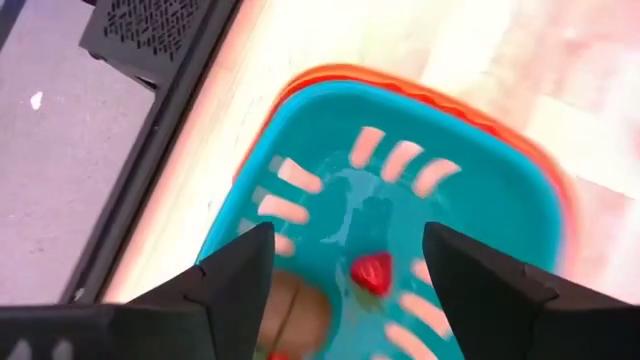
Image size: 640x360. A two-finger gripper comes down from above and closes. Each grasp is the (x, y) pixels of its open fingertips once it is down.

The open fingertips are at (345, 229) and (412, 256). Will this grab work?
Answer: No

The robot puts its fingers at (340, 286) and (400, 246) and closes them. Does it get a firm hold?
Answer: Yes

